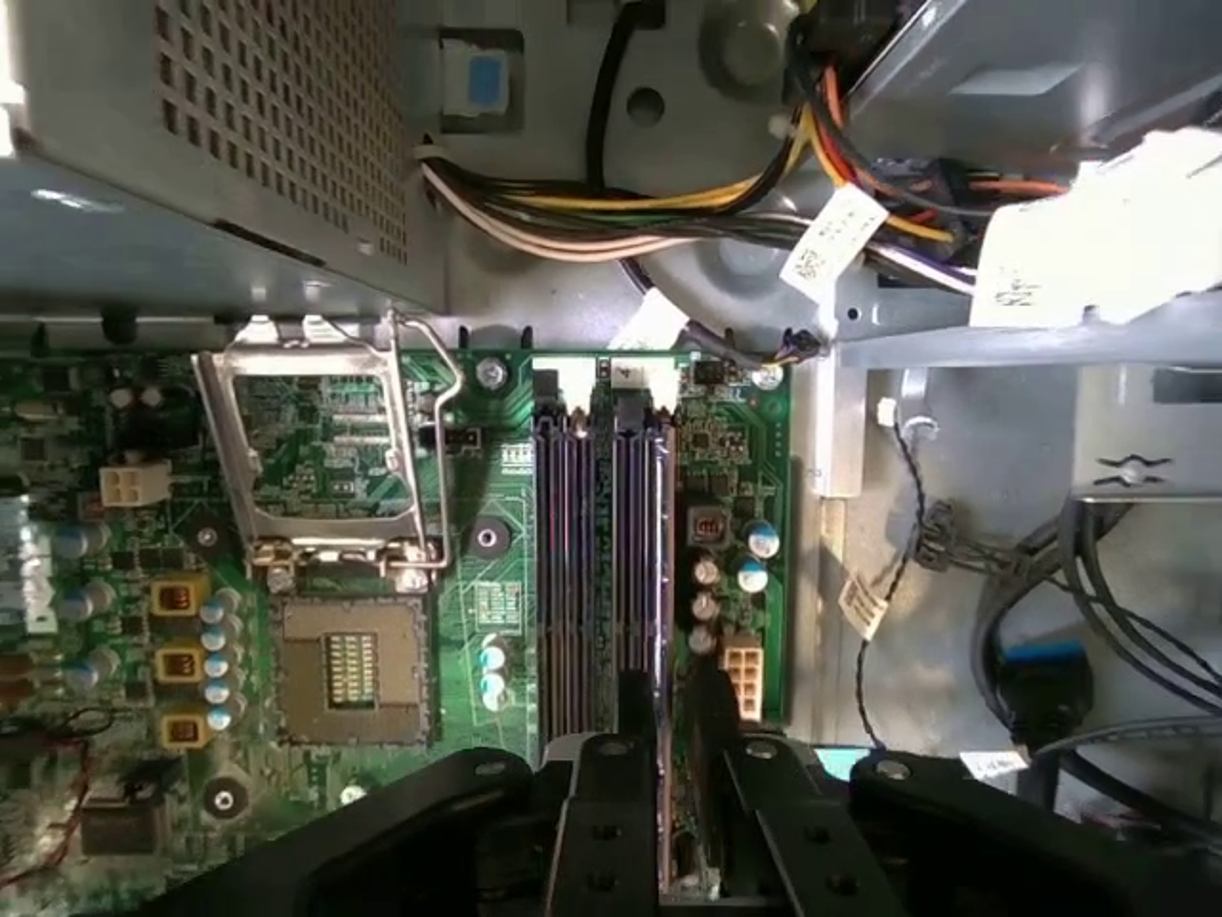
### The empty processor socket less wide than 0.7 inches?
Nope

### What's the z-distance of the empty processor socket from the camera in inches?
8.1 inches

